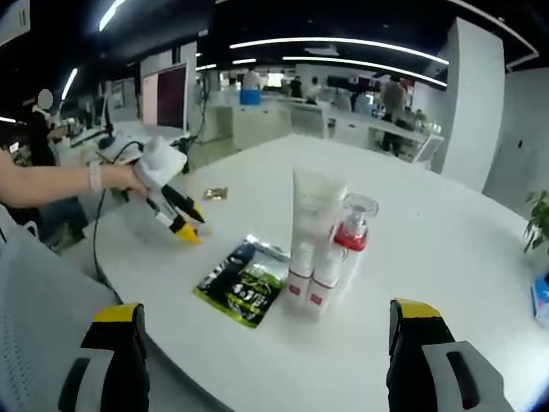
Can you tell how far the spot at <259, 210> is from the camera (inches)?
approximately 19.5 inches
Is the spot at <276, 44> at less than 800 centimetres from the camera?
yes
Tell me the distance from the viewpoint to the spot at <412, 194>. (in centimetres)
approximately 62.5 centimetres
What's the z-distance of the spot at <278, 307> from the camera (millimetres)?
approximately 277 millimetres
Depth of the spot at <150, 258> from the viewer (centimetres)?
approximately 33.9 centimetres
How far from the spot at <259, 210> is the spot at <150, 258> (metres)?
approximately 0.265 metres
